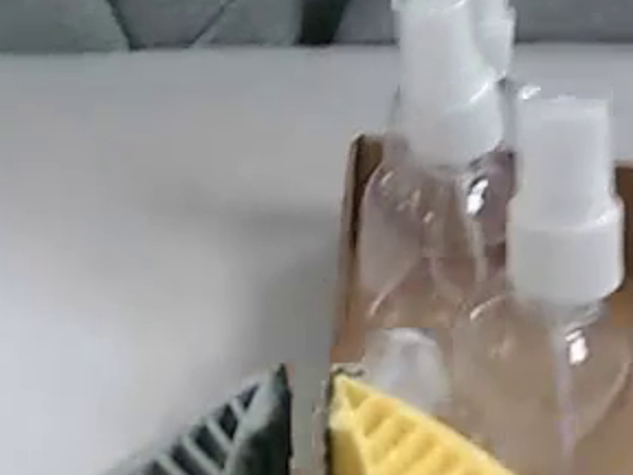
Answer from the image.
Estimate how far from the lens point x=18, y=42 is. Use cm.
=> Maybe 46.3cm.
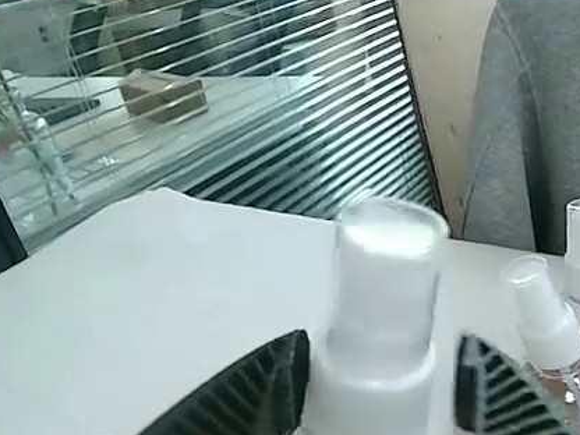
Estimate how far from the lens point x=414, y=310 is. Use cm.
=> Maybe 11.1cm.
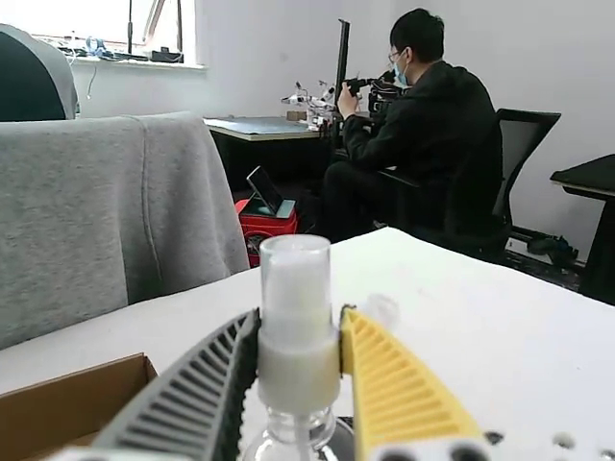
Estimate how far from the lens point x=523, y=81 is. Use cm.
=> Maybe 235.4cm.
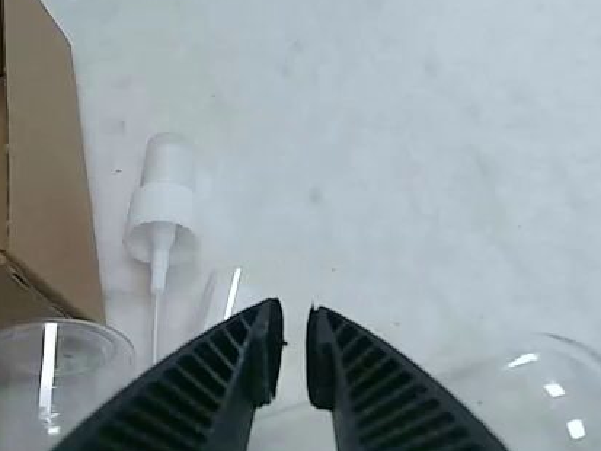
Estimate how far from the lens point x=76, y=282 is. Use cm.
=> Maybe 19.2cm.
